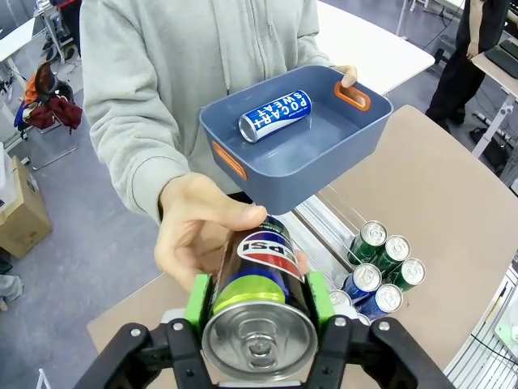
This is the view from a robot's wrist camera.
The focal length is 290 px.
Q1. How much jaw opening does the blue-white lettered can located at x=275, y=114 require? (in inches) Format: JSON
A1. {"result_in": 2.0}

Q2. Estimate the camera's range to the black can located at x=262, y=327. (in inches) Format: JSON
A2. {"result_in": 4.2}

